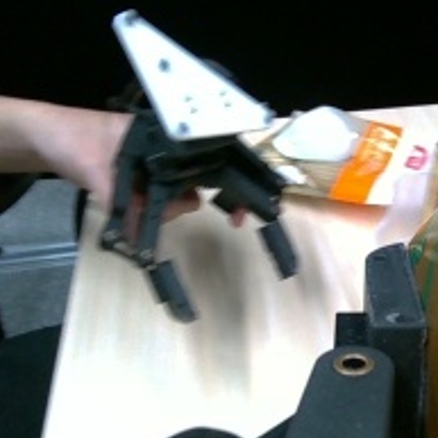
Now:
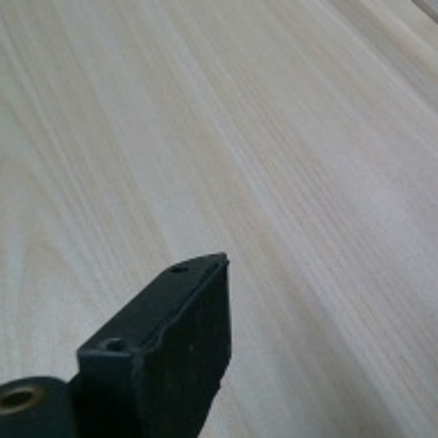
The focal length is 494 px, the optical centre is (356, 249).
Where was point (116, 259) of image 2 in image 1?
out of view
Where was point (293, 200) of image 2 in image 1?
out of view
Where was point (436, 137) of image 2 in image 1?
out of view
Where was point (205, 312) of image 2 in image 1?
on the gripper
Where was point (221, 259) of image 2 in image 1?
on the gripper
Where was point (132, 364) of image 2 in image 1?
on the gripper
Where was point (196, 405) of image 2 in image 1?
on the gripper
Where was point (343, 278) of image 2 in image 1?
out of view
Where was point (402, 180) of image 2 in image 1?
out of view
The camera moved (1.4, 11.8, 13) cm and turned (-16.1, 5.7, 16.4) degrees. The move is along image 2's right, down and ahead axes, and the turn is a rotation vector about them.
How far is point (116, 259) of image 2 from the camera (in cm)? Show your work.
Match in image 1: out of view, so can't triangulate
Estimated depth ≈ 15.9 cm
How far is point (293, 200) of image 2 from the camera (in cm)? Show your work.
Match in image 1: out of view, so can't triangulate
Estimated depth ≈ 16.7 cm
